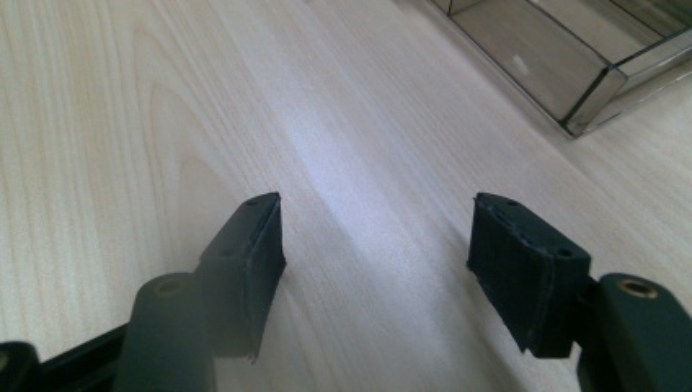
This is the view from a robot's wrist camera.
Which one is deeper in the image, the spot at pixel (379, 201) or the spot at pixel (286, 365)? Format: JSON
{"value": "spot at pixel (379, 201)"}
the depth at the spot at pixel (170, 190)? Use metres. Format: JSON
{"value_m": 0.123}
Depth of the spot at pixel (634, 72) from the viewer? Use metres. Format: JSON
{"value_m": 0.114}
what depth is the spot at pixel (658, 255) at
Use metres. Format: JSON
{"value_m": 0.107}
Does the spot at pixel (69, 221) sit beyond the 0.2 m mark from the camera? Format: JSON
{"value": false}
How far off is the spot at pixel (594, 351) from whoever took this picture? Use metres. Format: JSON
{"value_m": 0.062}
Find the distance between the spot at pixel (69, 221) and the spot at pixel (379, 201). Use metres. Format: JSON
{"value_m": 0.105}
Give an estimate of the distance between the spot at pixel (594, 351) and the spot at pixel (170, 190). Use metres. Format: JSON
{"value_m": 0.125}
